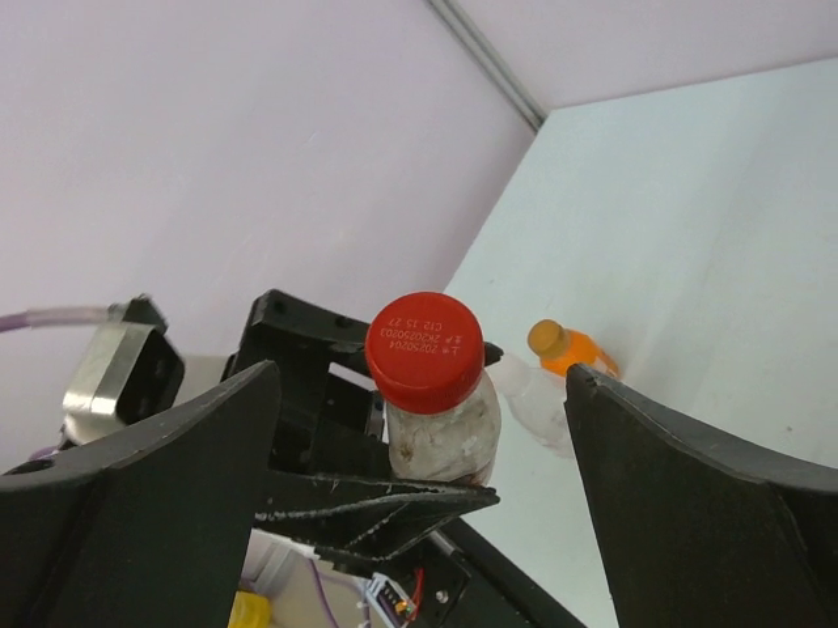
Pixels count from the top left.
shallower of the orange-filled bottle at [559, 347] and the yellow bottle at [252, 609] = orange-filled bottle
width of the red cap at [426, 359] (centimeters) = 3.7
